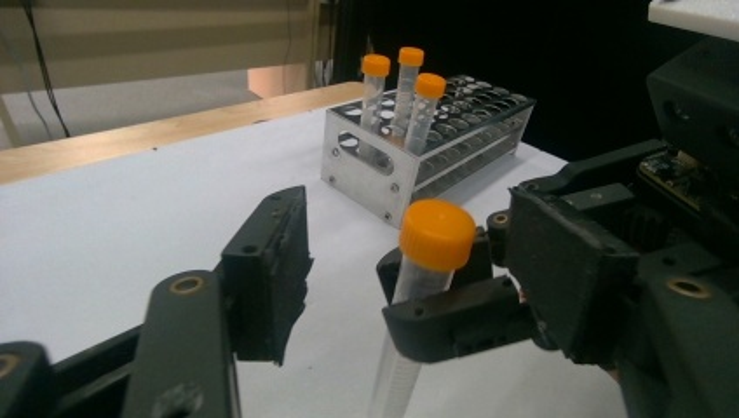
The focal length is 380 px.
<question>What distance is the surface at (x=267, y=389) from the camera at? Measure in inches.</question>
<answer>8.1</answer>
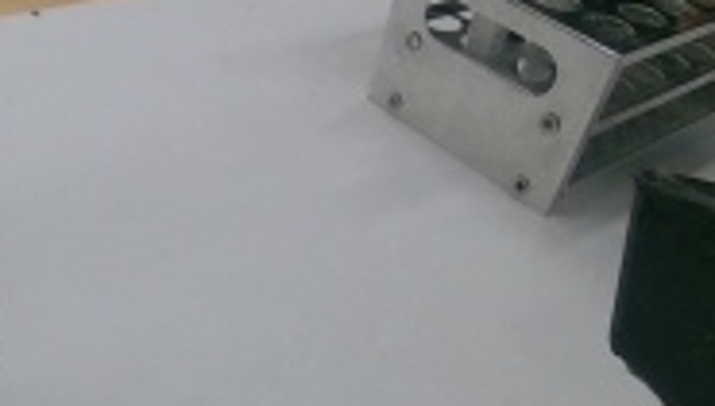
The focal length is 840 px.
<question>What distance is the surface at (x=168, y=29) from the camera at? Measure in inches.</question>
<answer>16.4</answer>
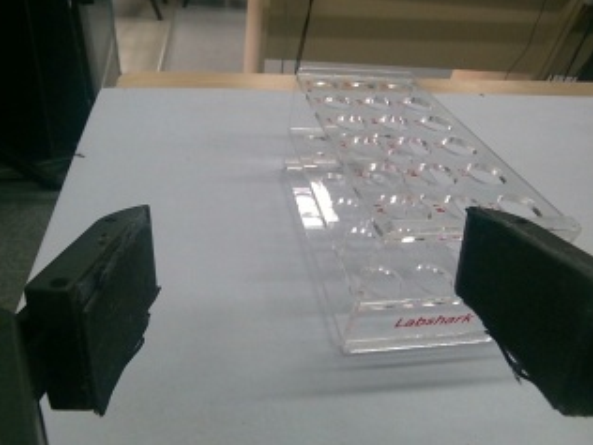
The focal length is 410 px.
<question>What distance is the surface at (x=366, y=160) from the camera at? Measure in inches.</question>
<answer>7.4</answer>
